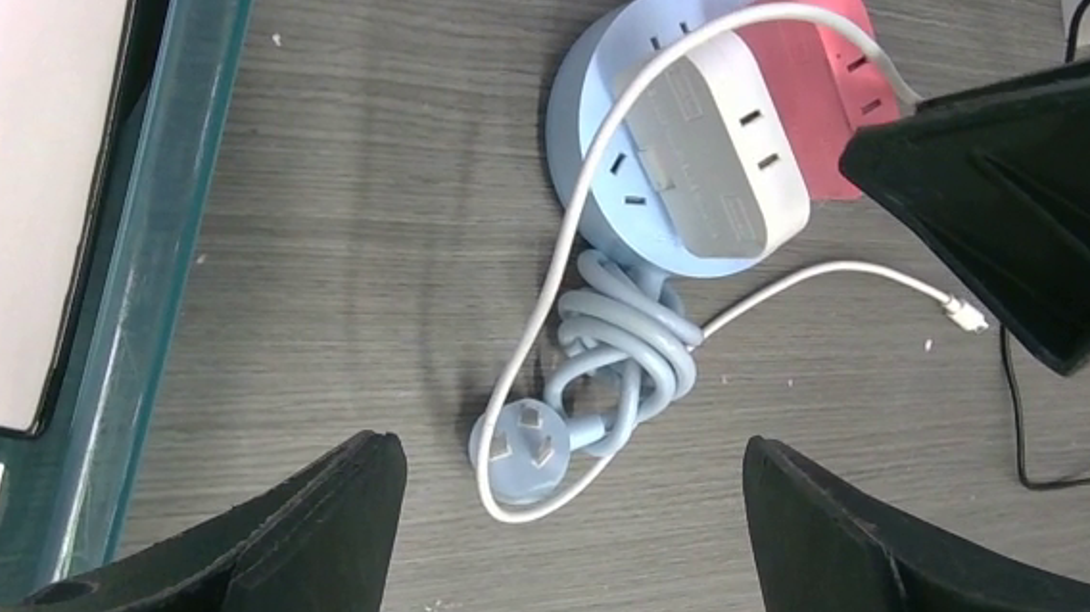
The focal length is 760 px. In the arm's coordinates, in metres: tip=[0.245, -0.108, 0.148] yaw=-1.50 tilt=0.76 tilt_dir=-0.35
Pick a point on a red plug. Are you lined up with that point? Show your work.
Red plug: pixel (829, 93)
Going straight down, the gripper lands at: (434, 339)
Offset right in the image: about 0.097 m
Offset up in the image: about 0.079 m
Image right, in the arm's axes = (cos(yaw), sin(yaw)) = (cos(-1.50), sin(-1.50)) = (0.071, -0.997)
Image up, in the arm's axes = (-sin(yaw), cos(yaw)) = (0.997, 0.071)
Move = offset right * image right + offset up * image up = 0.097 * (0.071, -0.997) + 0.079 * (0.997, 0.071) = (0.086, -0.091) m
New position = tip + move = (0.245, -0.108) + (0.086, -0.091) = (0.331, -0.199) m
Distance to move = sqrt(0.086^2 + (-0.091)^2) = 0.125 m
Lined up (within 0.02 m)? 0.125 >= 0.02, so no
